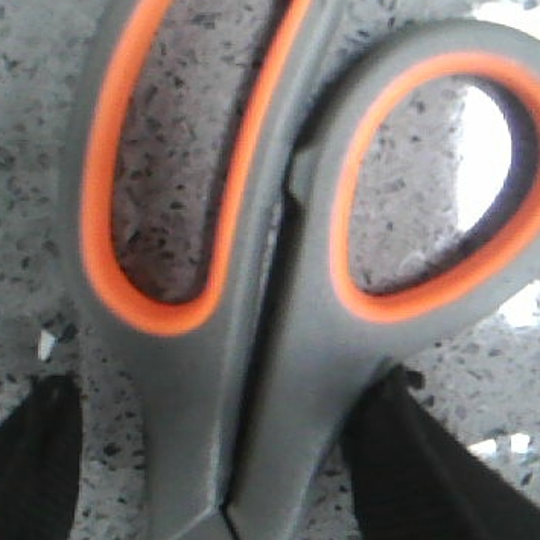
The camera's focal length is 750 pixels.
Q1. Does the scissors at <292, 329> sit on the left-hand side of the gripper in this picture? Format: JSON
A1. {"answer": false}

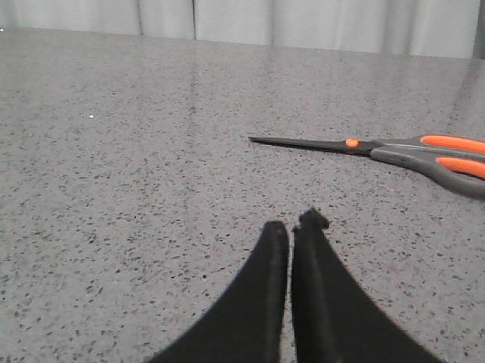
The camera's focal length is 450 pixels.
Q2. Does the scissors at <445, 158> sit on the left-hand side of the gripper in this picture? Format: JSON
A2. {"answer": false}

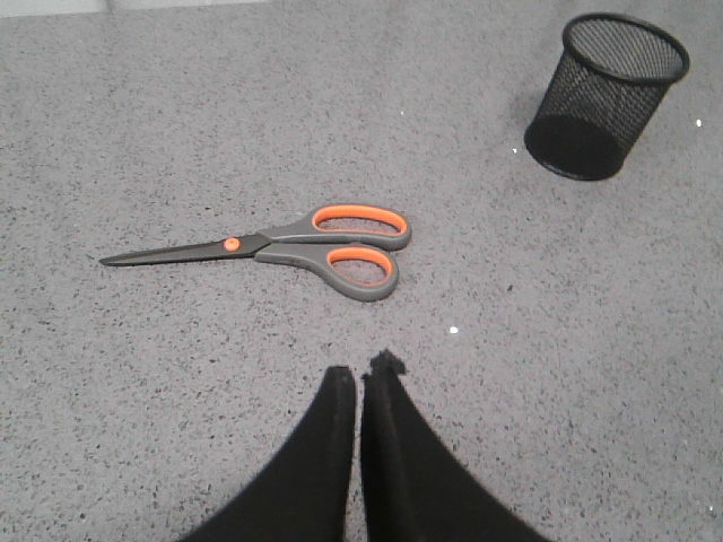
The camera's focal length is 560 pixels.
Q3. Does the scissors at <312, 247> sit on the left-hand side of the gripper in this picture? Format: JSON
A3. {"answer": true}

